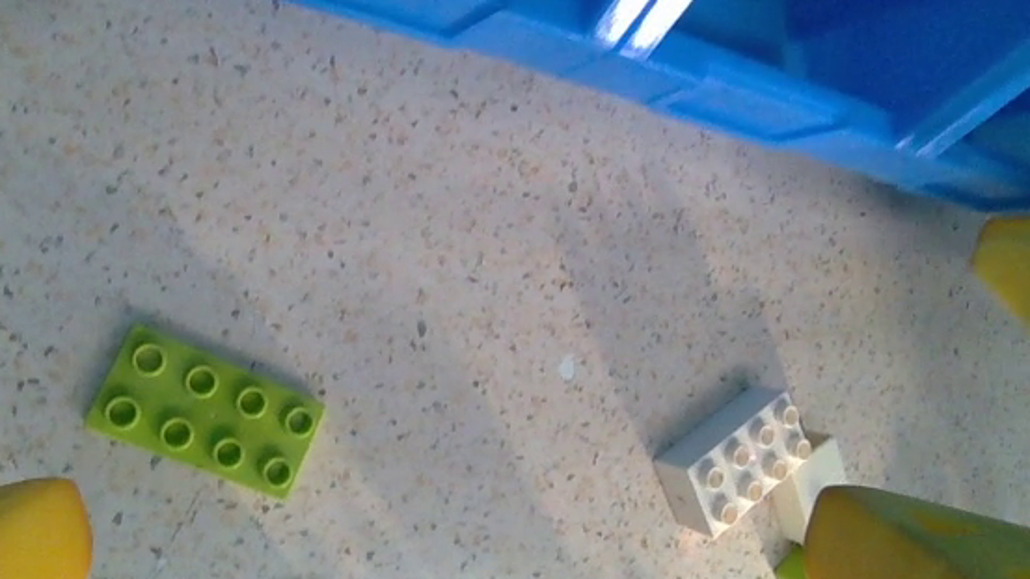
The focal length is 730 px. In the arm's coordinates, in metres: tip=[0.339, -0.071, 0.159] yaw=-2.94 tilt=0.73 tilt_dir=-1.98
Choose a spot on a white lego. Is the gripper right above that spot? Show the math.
White lego: at (725, 466)
Spot straight below the gripper: (236, 414)
Gap right in the image ≈ 0.189 m
Gap up in the image ≈ -0.029 m
Image right, in the arm's axes = (cos(yaw), sin(yaw)) = (cos(-2.94), sin(-2.94)) = (-0.980, -0.200)
Image up, in the arm's axes = (-sin(yaw), cos(yaw)) = (0.200, -0.980)
Move = gap right * image right + gap up * image up = 0.189 * (-0.980, -0.200) + (-0.029) * (0.200, -0.980) = (-0.191, -0.009) m
Target = tip + move = (0.339, -0.071) + (-0.191, -0.009) = (0.148, -0.080) m
Distance to move = sqrt((-0.191)^2 + (-0.009)^2) = 0.191 m
Lined up (within 0.02 m)? 0.191 >= 0.02, so no
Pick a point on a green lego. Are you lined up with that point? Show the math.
Green lego: at (170, 397)
Spot straight below the gripper: (236, 414)
Gap right in the image ≈ -0.018 m
Gap up in the image ≈ 0.005 m
Image right, in the arm's axes = (cos(yaw), sin(yaw)) = (cos(-2.94), sin(-2.94)) = (-0.980, -0.200)
Image up, in the arm's axes = (-sin(yaw), cos(yaw)) = (0.200, -0.980)
Move = gap right * image right + gap up * image up = -0.018 * (-0.980, -0.200) + 0.005 * (0.200, -0.980) = (0.019, -0.001) m
Target = tip + move = (0.339, -0.071) + (0.019, -0.001) = (0.358, -0.072) m
Distance to move = sqrt(0.019^2 + (-0.001)^2) = 0.019 m
Lined up (within 0.02 m)? 0.019 < 0.02, so yes
